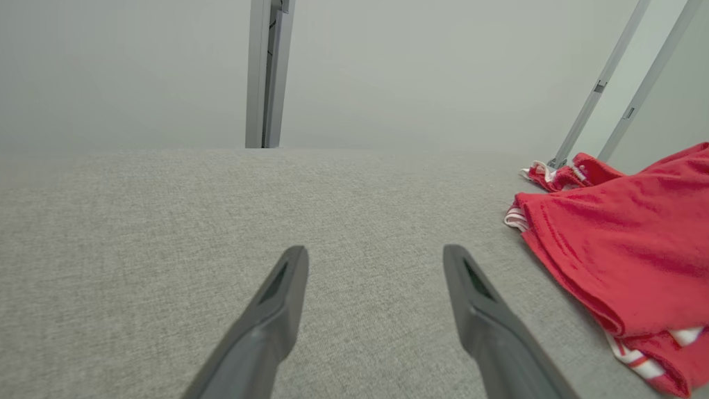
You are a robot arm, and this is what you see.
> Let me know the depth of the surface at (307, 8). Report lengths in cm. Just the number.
58.7
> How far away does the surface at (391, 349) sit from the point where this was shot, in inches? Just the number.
6.0
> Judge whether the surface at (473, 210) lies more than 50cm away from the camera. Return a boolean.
false
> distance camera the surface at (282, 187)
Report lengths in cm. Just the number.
27.1
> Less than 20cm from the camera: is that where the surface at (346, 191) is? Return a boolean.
false
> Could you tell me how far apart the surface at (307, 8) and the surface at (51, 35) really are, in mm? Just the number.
348
